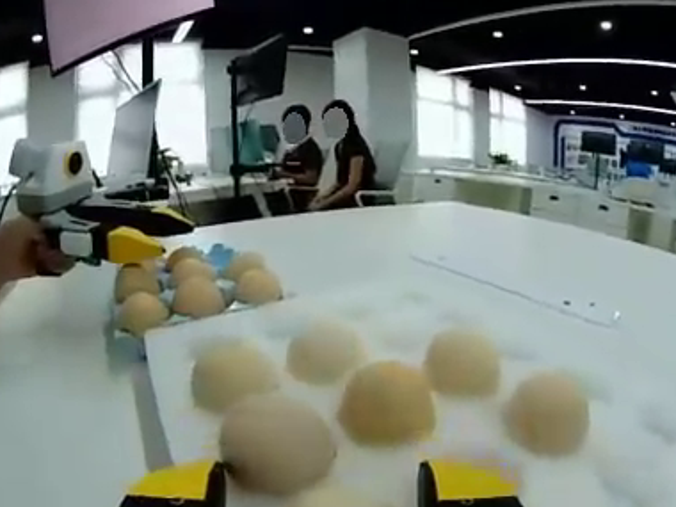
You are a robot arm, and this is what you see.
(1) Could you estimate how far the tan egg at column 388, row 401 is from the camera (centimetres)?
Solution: 14.6
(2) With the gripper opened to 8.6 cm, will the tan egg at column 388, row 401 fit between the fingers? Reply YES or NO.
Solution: YES.
